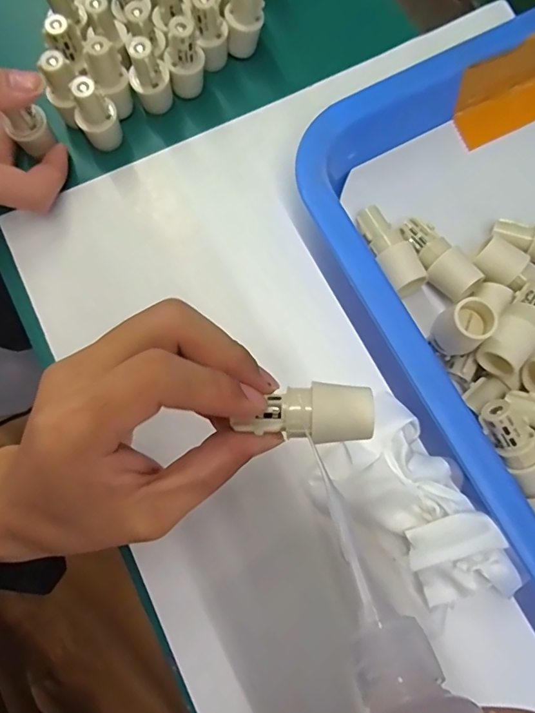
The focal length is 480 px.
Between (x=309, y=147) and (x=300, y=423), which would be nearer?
(x=300, y=423)

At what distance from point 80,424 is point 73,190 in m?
0.197

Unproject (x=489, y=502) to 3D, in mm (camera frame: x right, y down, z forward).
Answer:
(102, 67, 219)

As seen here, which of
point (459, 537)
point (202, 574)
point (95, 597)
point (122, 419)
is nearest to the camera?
point (122, 419)

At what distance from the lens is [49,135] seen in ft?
0.936

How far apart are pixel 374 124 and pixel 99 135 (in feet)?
0.533

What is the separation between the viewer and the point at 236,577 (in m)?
0.246

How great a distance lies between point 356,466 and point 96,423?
14.1 cm

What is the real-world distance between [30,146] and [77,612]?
0.358m

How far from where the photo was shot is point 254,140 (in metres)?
0.293

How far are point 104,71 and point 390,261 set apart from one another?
19.8cm

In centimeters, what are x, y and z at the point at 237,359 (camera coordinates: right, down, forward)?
(-1.1, 0.1, 17.5)

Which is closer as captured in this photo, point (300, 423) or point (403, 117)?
point (300, 423)

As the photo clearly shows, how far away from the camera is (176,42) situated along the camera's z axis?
27.2 centimetres

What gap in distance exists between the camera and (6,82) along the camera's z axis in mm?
245

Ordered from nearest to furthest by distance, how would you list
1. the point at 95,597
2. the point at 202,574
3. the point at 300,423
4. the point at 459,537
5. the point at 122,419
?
1. the point at 122,419
2. the point at 300,423
3. the point at 459,537
4. the point at 202,574
5. the point at 95,597

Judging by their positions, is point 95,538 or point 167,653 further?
point 167,653

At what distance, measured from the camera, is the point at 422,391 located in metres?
0.233

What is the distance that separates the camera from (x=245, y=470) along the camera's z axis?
25.6cm

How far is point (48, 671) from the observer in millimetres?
371

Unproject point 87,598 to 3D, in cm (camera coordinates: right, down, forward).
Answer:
(-15.2, 20.4, 40.3)

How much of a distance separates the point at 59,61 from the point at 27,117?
3.6cm

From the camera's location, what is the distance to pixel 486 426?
0.230 m
